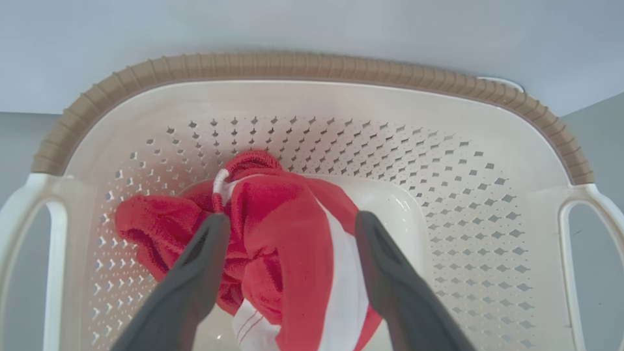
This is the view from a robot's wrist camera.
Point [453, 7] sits 17.3 cm from the camera.
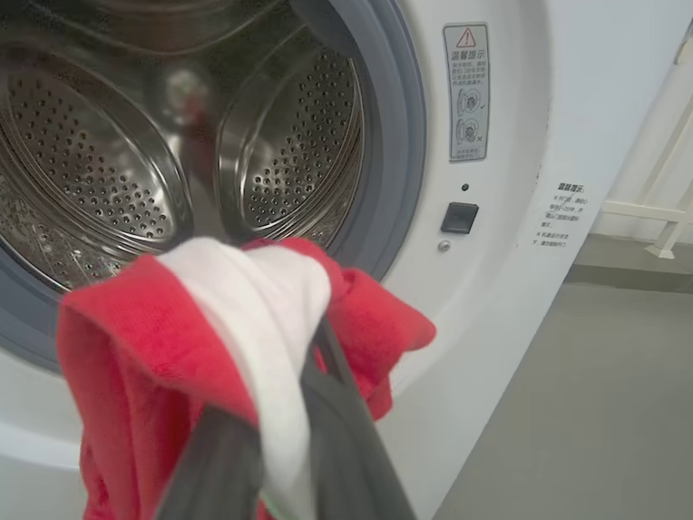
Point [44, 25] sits 47.9 cm from the camera.
